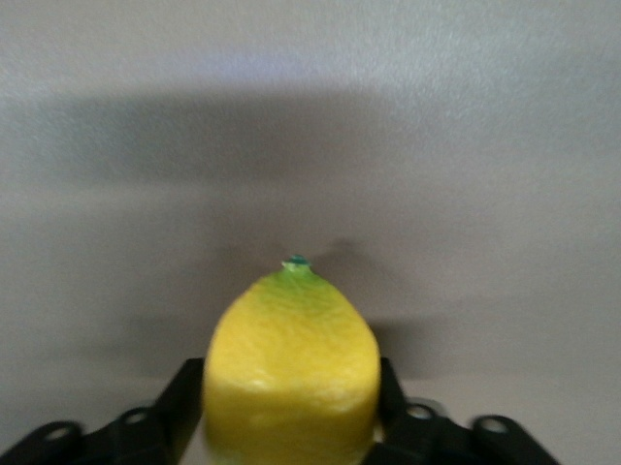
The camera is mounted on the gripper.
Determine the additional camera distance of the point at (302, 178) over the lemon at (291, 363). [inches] 1.2 inches
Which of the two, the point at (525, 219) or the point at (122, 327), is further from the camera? The point at (122, 327)
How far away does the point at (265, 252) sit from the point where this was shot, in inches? 6.1 inches
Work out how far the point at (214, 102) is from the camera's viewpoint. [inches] 5.4 inches
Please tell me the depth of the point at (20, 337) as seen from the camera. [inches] 6.8 inches
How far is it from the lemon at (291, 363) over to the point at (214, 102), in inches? 3.7 inches
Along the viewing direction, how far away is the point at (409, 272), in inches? 6.1 inches
